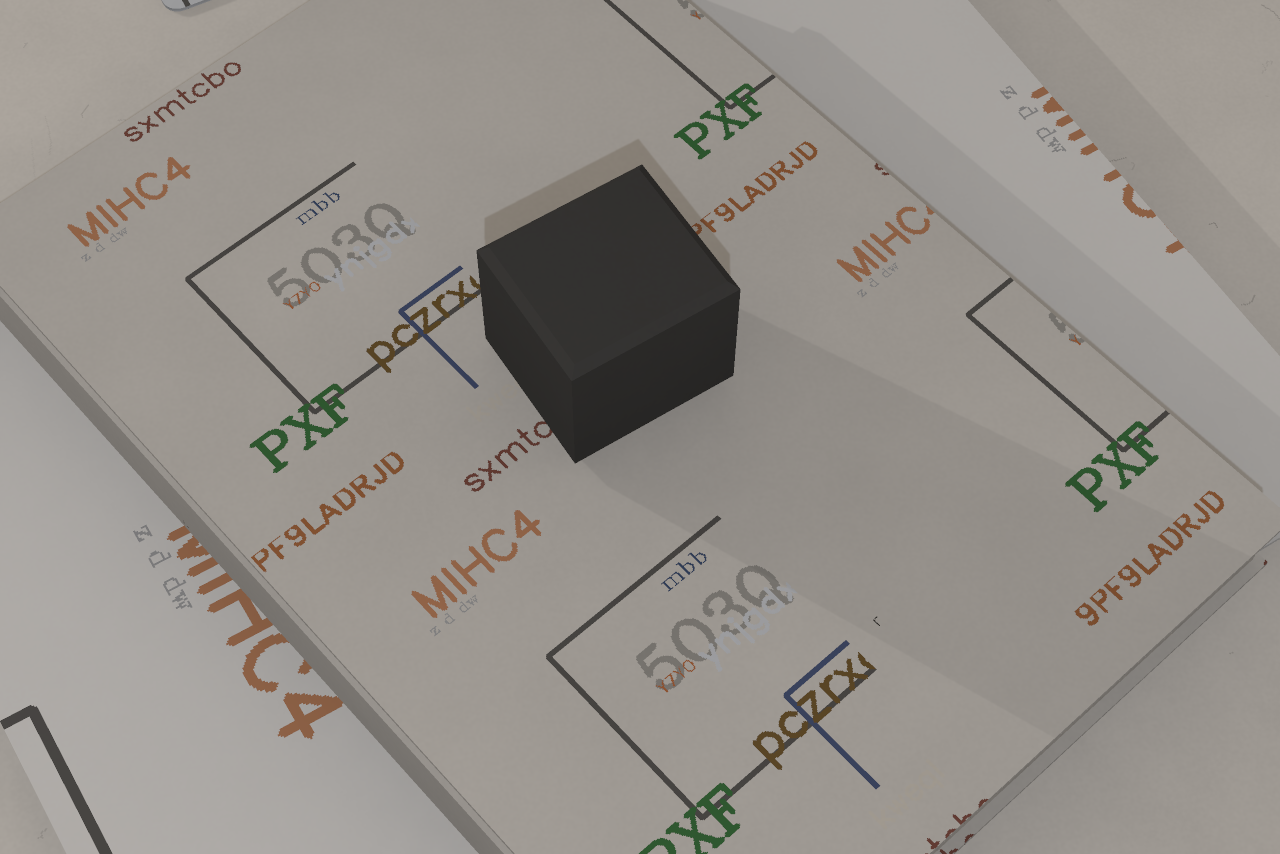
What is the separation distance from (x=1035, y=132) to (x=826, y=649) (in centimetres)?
12.0

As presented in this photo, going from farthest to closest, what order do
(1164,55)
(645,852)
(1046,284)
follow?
(1164,55)
(1046,284)
(645,852)

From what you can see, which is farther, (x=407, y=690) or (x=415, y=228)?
(x=415, y=228)

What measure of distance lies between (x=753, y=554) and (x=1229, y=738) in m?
0.085

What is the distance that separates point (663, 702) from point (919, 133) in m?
0.130

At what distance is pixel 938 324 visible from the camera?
0.371 meters

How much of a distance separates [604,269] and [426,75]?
0.243 feet

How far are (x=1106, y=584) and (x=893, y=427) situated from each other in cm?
4.2

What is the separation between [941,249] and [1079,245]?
0.113 feet

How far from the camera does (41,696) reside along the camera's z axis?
0.355 m

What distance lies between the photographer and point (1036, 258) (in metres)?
0.397

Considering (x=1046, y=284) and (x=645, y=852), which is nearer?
(x=645, y=852)

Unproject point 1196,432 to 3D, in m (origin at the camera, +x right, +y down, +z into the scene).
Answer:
(0.095, 0.001, 0.380)

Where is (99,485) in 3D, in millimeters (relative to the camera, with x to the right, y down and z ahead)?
(-90, 10, 374)

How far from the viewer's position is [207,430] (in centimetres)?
36.0

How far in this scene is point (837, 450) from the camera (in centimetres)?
35.9

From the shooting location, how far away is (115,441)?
0.373 meters

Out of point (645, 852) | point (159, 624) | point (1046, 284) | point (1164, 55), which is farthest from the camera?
point (1164, 55)

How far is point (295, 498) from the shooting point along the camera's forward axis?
35.4cm

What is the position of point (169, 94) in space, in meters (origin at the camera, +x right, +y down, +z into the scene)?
(-0.083, -0.059, 0.393)

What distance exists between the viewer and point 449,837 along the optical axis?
34.4cm

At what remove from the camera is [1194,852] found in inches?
13.93

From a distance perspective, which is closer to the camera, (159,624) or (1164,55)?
(159,624)
